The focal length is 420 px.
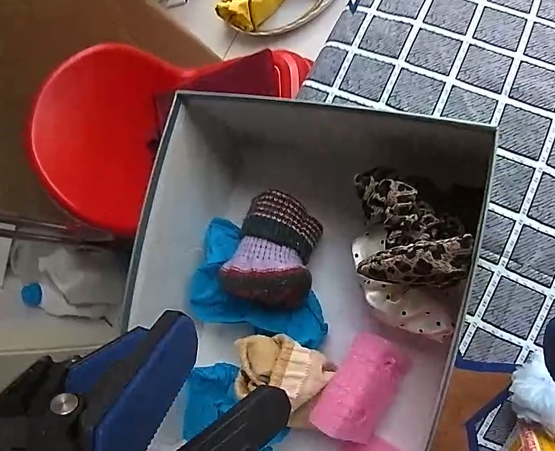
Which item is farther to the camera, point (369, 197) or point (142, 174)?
point (142, 174)

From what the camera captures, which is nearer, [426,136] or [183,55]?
[426,136]

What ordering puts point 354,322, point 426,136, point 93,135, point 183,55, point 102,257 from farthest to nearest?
point 102,257 → point 183,55 → point 93,135 → point 354,322 → point 426,136

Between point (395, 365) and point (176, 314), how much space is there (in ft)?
0.61

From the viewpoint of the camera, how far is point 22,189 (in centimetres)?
83.6

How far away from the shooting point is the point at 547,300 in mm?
236

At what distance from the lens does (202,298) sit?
1.004 ft

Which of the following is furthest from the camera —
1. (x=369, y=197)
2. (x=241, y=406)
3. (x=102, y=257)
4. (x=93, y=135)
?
(x=102, y=257)

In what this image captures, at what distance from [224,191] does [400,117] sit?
177mm

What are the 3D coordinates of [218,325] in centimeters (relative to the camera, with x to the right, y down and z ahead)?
(-5.0, 8.2, 33.7)

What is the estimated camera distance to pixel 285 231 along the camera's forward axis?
0.27m

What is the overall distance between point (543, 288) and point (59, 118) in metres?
0.67

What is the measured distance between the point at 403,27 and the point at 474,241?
0.21 meters

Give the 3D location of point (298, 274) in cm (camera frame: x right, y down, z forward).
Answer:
(1.2, 3.0, 25.7)

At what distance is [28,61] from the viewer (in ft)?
2.23

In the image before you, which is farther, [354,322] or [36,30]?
[36,30]

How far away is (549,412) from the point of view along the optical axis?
0.19 m

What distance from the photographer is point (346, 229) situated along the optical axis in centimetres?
30.3

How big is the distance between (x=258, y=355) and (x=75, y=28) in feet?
2.48

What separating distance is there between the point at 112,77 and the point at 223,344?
20.29 inches

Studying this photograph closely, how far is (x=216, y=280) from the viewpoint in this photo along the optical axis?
30.9 cm

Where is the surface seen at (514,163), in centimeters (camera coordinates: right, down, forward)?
(16.3, -4.2, 25.5)

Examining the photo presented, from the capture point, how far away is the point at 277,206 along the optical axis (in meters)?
0.28
